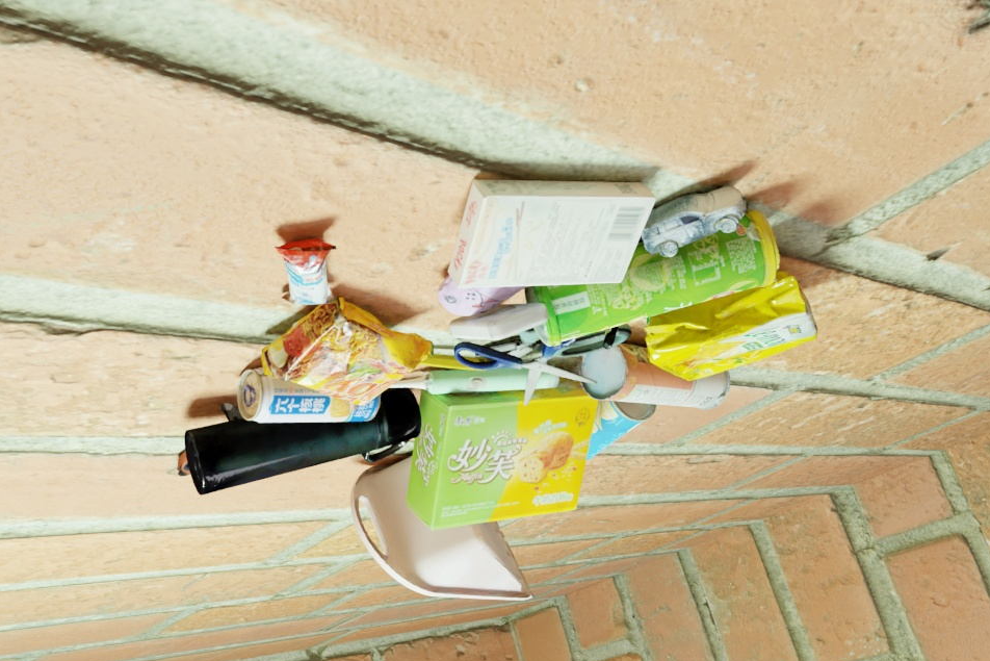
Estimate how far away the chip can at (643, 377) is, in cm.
114.9
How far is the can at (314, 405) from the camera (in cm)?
94.2
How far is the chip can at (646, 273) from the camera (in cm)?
86.4
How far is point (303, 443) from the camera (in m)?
0.978
